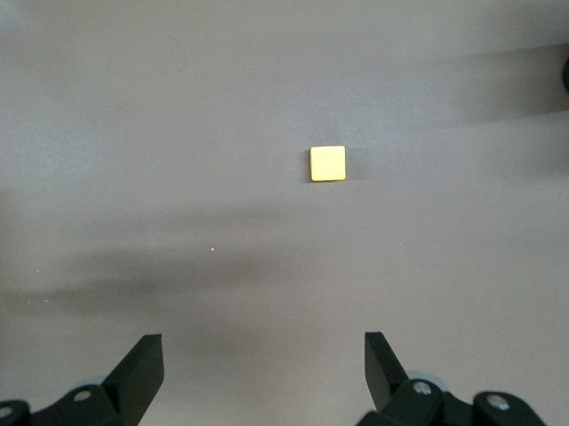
Input: is the point at (473,163) more distant from the lens than the point at (157,373)
Output: yes
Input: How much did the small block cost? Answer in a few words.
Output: Can't tell from the photo.
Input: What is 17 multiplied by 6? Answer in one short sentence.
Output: 17 multiplied by 6 is 102.
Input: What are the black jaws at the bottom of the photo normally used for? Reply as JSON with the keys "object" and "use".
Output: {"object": "black gripper jaws", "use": "grasping and holding objects"}
Input: The block at (326,164) — depth? (in cm)
Output: Roughly 50.3 cm.
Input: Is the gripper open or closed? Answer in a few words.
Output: It is open.
